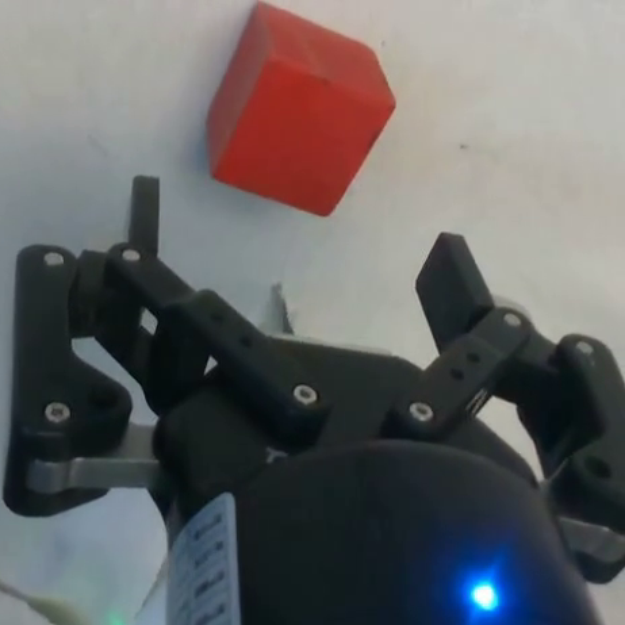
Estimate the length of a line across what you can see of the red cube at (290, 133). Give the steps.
Real size: about 6.6 cm
Endpoints: (264, 197), (334, 32)
Size in the image = sqrt((334 - 264)^2 + (197 - 32)^2) = 179 px
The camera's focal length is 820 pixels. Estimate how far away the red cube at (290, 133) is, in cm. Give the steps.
Distance = focal length * real size / size in the image = 820 * 6.6 / 179 = 30.2 cm
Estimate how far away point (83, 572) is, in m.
0.545
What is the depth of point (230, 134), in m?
0.284
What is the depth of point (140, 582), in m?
0.552
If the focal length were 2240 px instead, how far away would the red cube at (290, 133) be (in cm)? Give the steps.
Distance = focal length * real size / size in the image = 2240 * 6.6 / 179 = 82.6 cm
